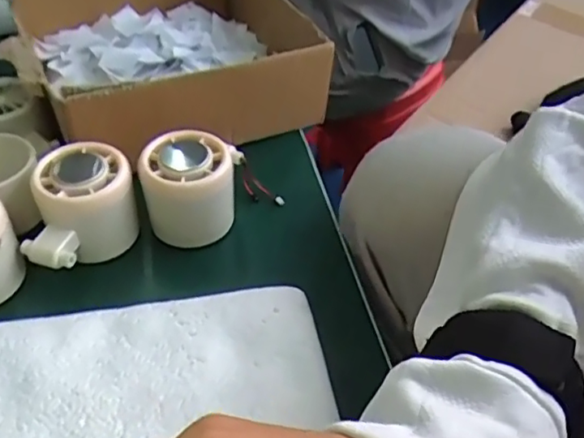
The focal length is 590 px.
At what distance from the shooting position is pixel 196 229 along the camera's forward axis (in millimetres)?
371

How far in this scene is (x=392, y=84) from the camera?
3.037ft

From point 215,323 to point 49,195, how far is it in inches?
4.64

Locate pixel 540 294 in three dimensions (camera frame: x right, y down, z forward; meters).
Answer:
(0.091, 0.028, 0.215)

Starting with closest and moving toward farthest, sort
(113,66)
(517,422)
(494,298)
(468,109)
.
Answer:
(517,422) → (494,298) → (113,66) → (468,109)

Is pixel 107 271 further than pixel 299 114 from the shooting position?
No

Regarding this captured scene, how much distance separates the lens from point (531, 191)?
0.253 meters

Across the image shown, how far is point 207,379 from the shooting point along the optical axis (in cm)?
30.2

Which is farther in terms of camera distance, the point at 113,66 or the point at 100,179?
the point at 113,66

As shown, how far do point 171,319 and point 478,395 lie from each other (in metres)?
0.189

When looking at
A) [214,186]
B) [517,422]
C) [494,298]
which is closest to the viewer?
[517,422]

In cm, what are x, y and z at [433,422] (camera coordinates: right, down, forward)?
(4.3, 6.2, 18.0)

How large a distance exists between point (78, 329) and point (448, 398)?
212 mm

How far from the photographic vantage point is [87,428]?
28.3cm

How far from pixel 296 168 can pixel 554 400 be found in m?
0.281

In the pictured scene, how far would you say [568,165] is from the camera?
25.2 cm

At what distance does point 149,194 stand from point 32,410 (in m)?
0.134

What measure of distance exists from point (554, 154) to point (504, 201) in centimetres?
2.9

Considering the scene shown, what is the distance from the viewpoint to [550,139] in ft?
0.861

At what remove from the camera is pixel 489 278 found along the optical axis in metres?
0.224

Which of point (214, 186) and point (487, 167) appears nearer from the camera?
point (487, 167)

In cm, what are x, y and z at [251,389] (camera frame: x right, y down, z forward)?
(-2.1, 8.7, 30.1)

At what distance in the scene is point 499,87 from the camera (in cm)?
81.7
